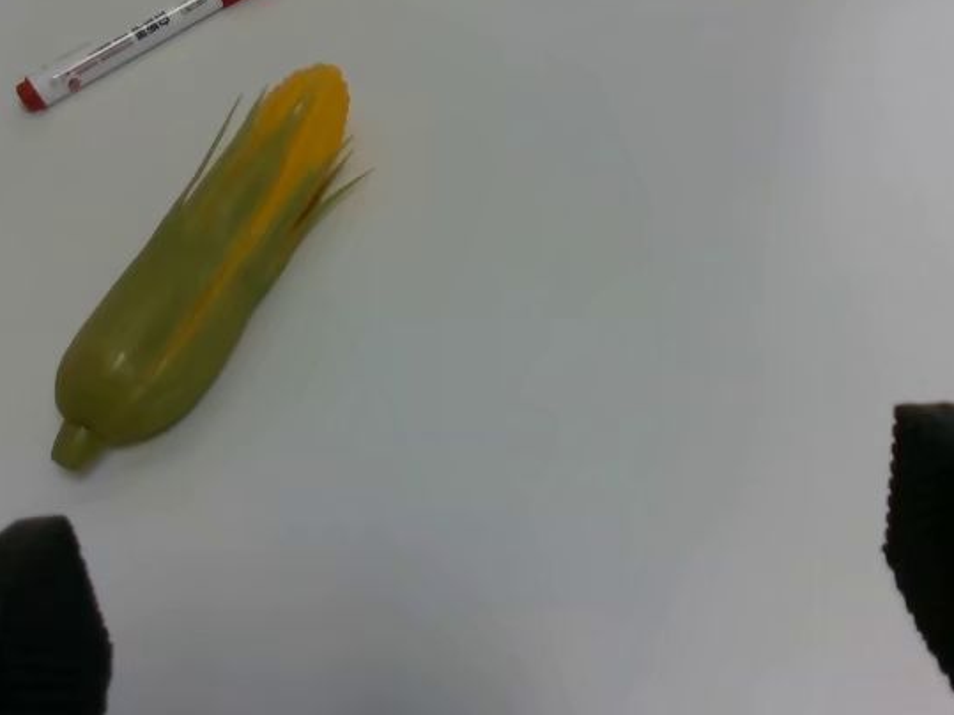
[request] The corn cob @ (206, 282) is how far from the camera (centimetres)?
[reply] Maybe 43.0 centimetres.
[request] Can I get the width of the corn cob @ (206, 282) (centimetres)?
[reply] I'd put it at 5.0 centimetres.
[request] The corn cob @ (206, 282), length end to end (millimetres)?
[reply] Around 203 millimetres long.
